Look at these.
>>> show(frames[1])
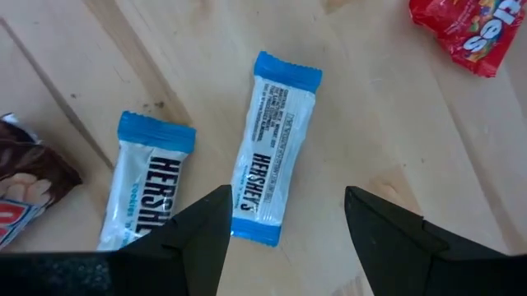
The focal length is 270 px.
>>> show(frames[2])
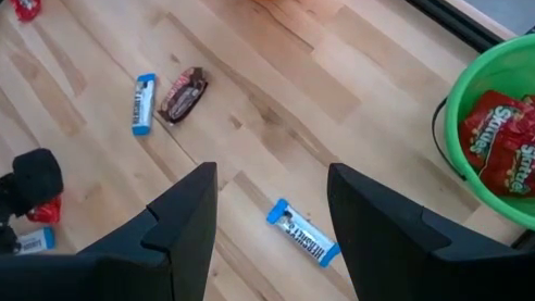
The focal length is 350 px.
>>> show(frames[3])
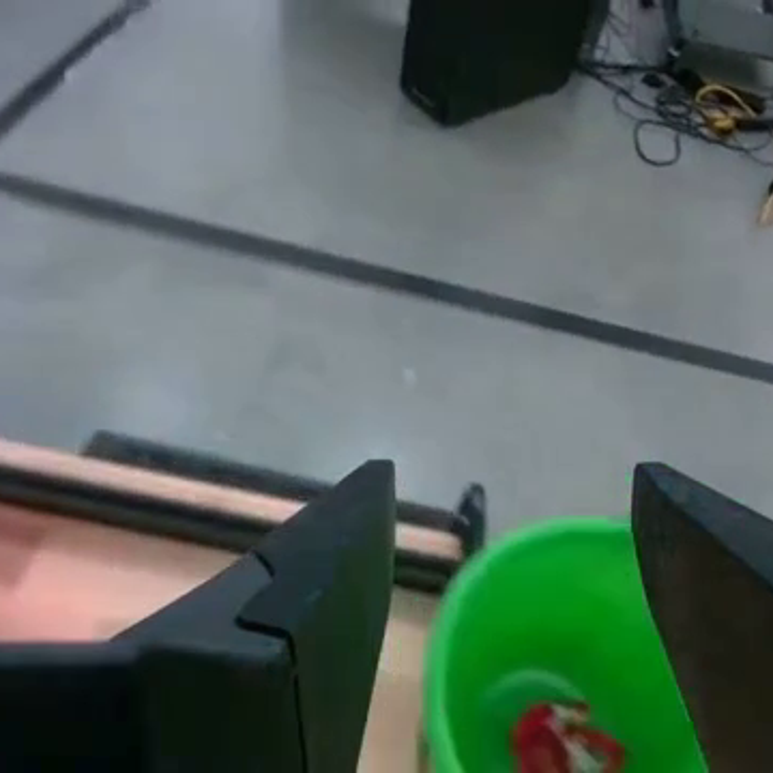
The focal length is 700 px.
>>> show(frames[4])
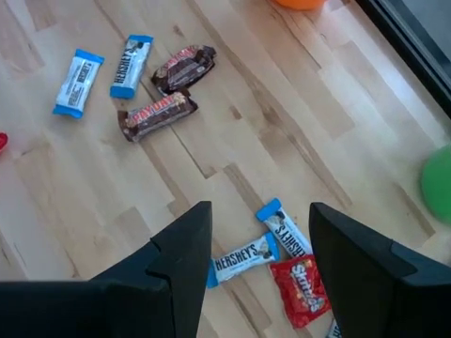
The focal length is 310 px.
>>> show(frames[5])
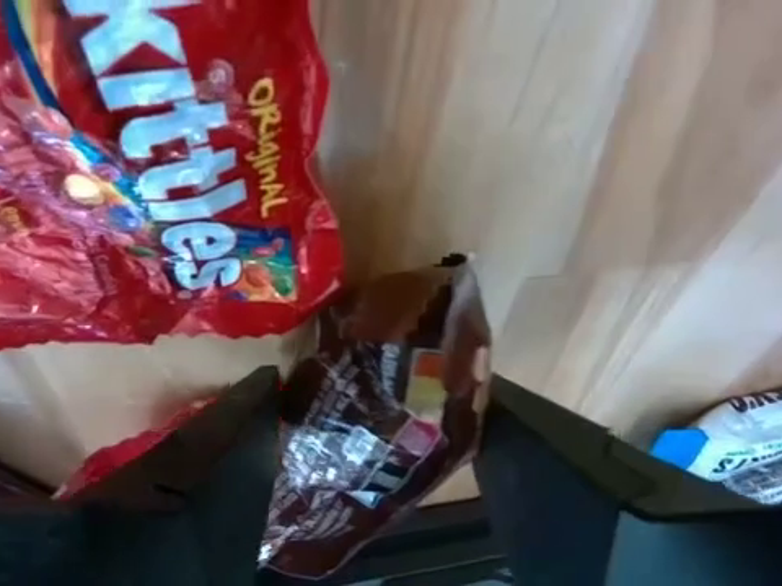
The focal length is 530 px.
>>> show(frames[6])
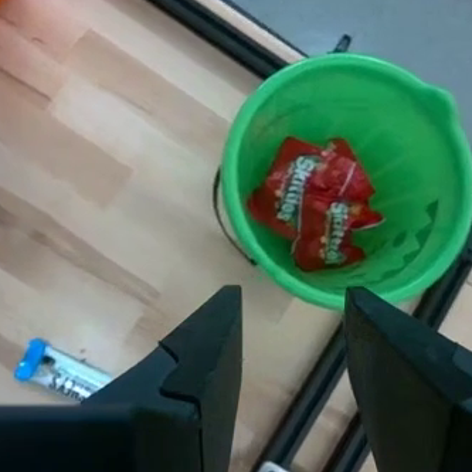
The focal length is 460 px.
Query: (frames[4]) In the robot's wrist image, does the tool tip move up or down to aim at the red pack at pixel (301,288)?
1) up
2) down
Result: 2) down
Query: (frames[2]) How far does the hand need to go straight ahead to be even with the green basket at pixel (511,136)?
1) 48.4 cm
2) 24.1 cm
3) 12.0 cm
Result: 2) 24.1 cm
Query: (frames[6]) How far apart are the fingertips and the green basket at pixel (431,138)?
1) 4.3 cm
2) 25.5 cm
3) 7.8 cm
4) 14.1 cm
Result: 2) 25.5 cm
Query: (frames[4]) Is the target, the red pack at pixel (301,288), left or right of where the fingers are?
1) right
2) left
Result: 1) right
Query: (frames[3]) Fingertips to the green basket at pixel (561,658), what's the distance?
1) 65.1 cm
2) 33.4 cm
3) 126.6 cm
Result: 2) 33.4 cm
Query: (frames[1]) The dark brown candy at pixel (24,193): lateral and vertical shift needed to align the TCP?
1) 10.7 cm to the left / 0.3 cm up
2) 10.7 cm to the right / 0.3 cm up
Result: 1) 10.7 cm to the left / 0.3 cm up
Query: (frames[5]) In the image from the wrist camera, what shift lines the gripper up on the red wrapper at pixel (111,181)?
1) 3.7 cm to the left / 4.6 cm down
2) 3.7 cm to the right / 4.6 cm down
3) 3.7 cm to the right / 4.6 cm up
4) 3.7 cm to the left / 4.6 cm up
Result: 4) 3.7 cm to the left / 4.6 cm up
